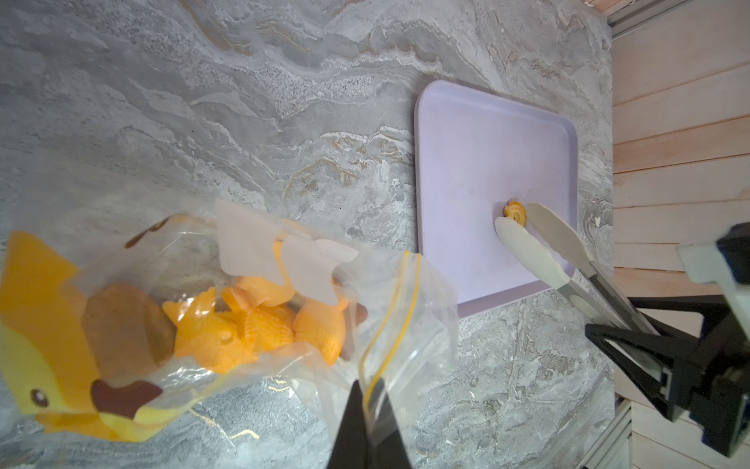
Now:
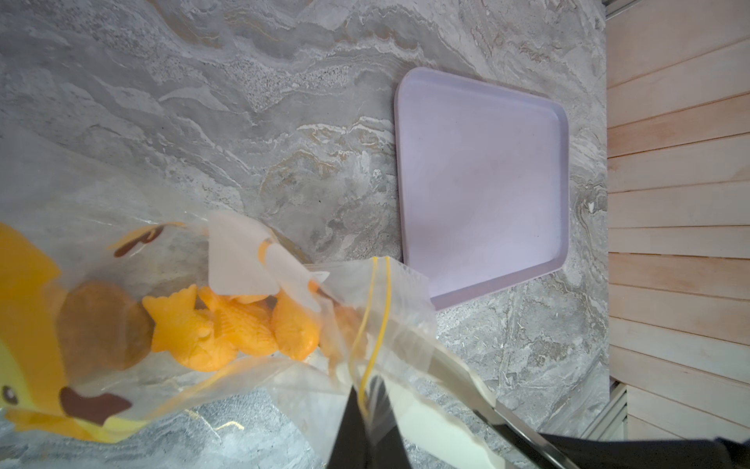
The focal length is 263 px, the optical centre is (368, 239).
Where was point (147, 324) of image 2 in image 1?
[169, 328]
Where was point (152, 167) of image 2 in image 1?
[181, 170]
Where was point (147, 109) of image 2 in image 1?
[179, 112]
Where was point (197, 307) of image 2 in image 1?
[218, 310]
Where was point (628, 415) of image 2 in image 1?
[633, 432]
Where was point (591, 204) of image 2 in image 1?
[597, 219]
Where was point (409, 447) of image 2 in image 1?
[420, 460]
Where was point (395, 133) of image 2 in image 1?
[414, 143]
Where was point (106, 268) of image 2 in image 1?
[127, 269]
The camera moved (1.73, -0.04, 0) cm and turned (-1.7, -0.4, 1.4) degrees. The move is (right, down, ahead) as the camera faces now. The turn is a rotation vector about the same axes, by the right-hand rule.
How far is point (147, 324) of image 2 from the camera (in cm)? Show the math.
Match in image 1: (169, 328)
Lens distortion: small
Corrected for the turn = (169, 328) rotated by (1.7, 0.4, -1.4) degrees = (176, 324)
Shift in x = 176 - 147 = 29 px
Pixels from centre = 176 - 368 = -192 px
Depth = (focal length * move right - pixels from centre * move ahead) / shift = (263 * 1.73 - (-192) * 0) / 29 = (454.99 - 0) / 29 = 454.99 / 29 = 15.7 cm
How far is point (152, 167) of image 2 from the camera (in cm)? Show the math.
Match in image 1: (181, 170)
Lens distortion: small
Corrected for the turn = (181, 170) rotated by (1.7, 0.4, -1.4) degrees = (181, 167)
Shift in x = 181 - 152 = 29 px
Pixels from centre = 181 - 368 = -187 px
Depth = (focal length * move right - pixels from centre * move ahead) / shift = (263 * 1.73 - (-187) * 0) / 29 = (454.99 - 0) / 29 = 454.99 / 29 = 15.7 cm
